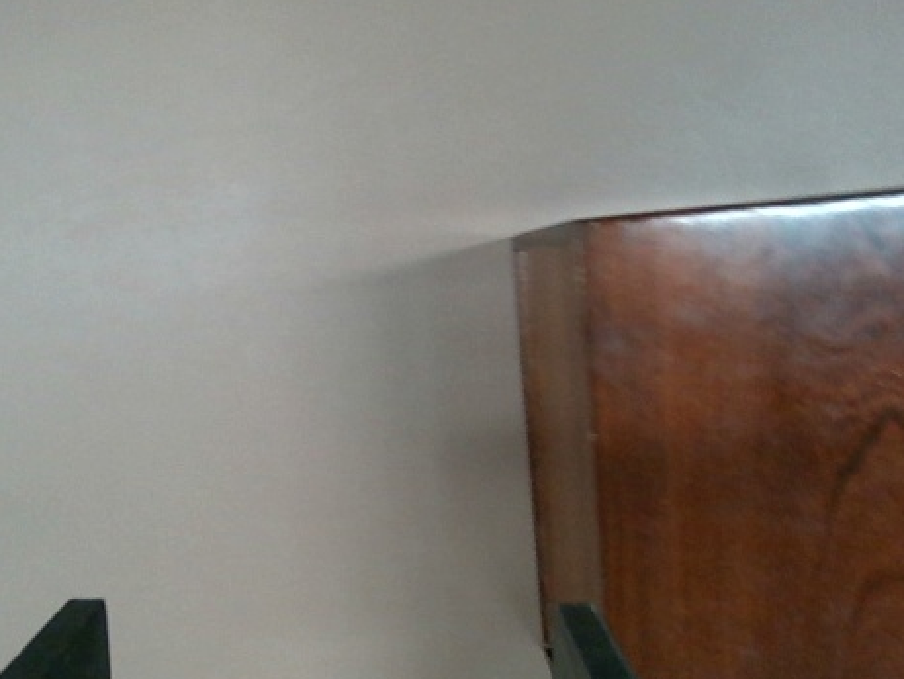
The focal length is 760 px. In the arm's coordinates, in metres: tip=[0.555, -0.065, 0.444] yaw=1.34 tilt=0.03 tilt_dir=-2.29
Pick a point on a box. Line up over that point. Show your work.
Box: at (783, 527)
Spot straight below the gripper: (379, 391)
Gap right in the picture ≈ 0.221 m
Gap up in the picture ≈ -0.053 m
Picture right, in the arm's axes = (cos(yaw), sin(yaw)) = (cos(1.34), sin(1.34)) = (0.229, 0.973)
Picture up, in the arm's axes = (-sin(yaw), cos(yaw)) = (-0.973, 0.229)
Move = gap right * picture right + gap up * picture up = 0.221 * (0.229, 0.973) + (-0.053) * (-0.973, 0.229) = (0.102, 0.203) m
New position = tip + move = (0.555, -0.065) + (0.102, 0.203) = (0.657, 0.138) m
Distance to move = sqrt(0.102^2 + 0.203^2) = 0.227 m
Already lined up (within 0.02 m)? 0.227 >= 0.02, so no
